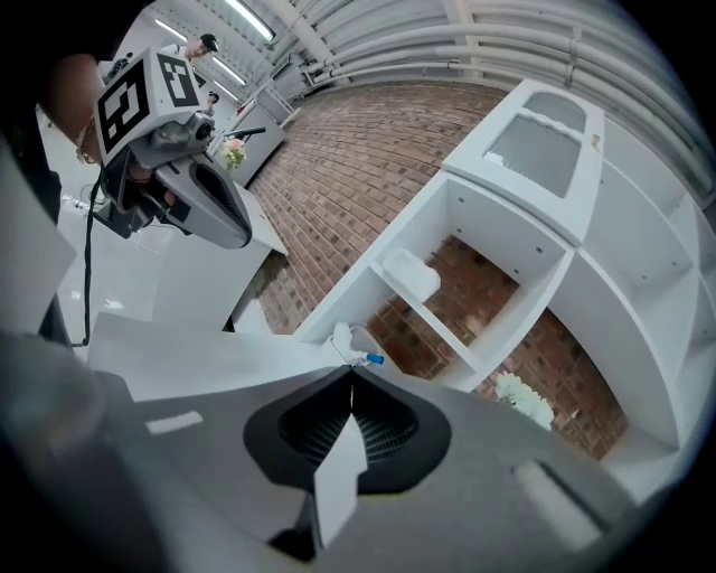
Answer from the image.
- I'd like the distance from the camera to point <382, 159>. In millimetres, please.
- 788 millimetres
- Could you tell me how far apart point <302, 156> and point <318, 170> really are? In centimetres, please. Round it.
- 41 centimetres
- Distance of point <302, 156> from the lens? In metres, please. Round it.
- 1.22 metres
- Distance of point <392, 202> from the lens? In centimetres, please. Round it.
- 70 centimetres
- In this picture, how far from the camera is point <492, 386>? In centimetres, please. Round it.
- 37 centimetres
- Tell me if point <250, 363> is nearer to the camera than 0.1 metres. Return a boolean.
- false
